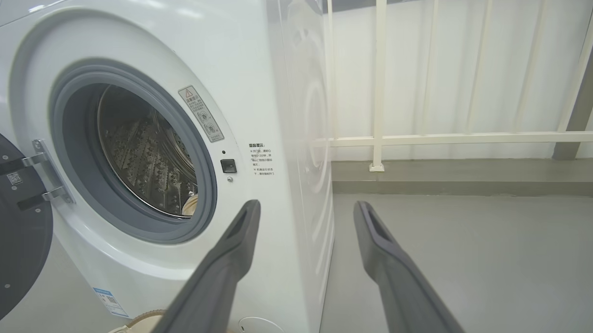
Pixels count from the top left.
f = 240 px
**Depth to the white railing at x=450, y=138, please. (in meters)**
Around 1.081 meters.

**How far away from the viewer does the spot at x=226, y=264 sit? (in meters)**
Around 0.071 meters.

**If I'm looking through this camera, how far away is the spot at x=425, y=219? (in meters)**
Around 0.900 meters.

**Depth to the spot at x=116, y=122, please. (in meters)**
Around 0.514 meters.

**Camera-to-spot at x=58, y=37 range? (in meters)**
Around 0.342 meters.

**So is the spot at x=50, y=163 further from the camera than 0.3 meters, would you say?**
Yes.

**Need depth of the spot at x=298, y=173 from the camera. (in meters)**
Around 0.364 meters.

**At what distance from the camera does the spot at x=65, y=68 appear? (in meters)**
Around 0.363 meters.

